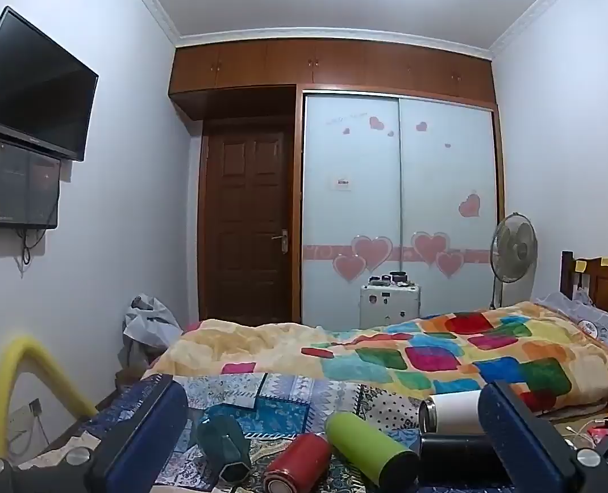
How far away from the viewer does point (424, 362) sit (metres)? Approximately 0.943 m
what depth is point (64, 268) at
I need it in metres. Approximately 1.311 m
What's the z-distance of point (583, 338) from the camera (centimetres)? Approximately 95.1 cm
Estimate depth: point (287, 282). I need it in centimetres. Approximately 299.3 cm
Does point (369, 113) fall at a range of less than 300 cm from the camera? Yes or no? Yes
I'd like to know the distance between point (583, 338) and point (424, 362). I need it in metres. Approximately 0.672 m
